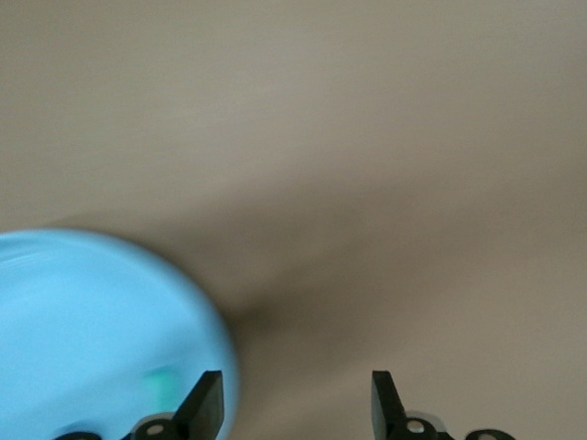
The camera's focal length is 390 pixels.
**Where's the teal letter located at <156, 379> relative to the claw, left or right? Reply in plain English.**
Left, as far as I can tell.

**With 40 millimeters more along my pointing direction, would I still be short of the teal letter located at <156, 379>?**
yes

